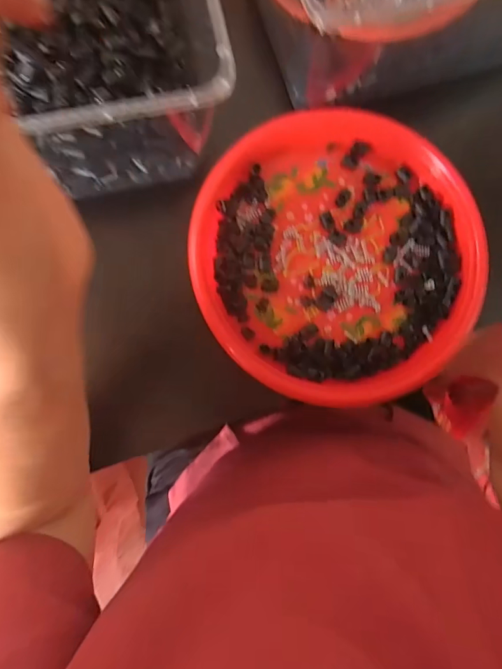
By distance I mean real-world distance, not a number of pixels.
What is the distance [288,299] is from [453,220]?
0.161m

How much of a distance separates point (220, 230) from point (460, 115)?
0.302 m

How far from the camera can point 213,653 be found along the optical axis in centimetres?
21.4

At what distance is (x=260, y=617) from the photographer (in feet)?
0.727

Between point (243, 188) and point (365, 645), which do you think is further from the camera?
point (243, 188)

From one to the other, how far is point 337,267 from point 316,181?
81 mm

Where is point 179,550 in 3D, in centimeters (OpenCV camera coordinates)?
(-4.5, 13.7, 28.5)

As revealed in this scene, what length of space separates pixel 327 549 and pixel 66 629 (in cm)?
14.5

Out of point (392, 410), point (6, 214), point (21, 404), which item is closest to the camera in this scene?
point (6, 214)

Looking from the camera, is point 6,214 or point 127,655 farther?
point 127,655

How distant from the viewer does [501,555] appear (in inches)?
9.00

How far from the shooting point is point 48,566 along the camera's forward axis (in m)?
0.250

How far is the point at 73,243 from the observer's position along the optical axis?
0.137m

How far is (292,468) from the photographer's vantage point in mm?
365

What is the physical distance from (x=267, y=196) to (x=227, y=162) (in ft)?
0.145

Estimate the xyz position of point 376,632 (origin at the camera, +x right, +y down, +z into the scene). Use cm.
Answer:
(5.6, 13.0, 19.3)

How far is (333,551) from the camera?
0.245 meters

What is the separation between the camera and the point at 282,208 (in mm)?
358

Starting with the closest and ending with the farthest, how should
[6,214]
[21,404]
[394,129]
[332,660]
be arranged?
[6,214]
[21,404]
[332,660]
[394,129]

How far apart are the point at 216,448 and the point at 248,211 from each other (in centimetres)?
26.7

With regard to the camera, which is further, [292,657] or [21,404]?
[292,657]

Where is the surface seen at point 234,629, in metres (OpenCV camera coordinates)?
(-0.008, 0.145, 0.221)

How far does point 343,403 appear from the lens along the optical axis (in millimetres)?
339
